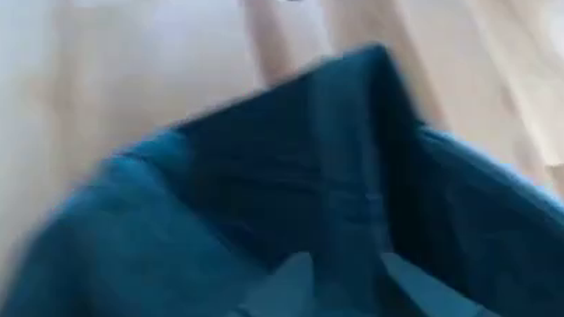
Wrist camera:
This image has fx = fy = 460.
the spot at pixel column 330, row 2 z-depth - 10.2 in
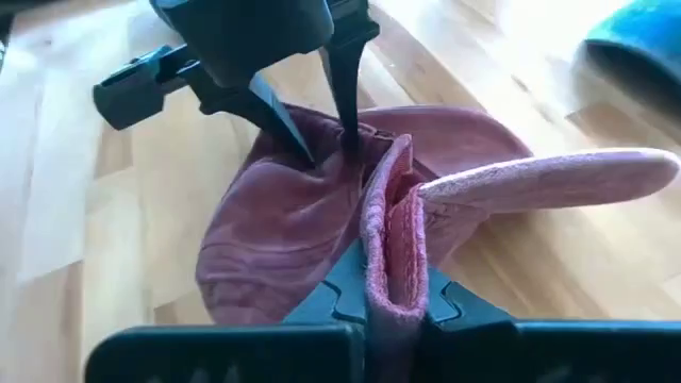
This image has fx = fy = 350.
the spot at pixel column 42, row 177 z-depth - 10.7 in
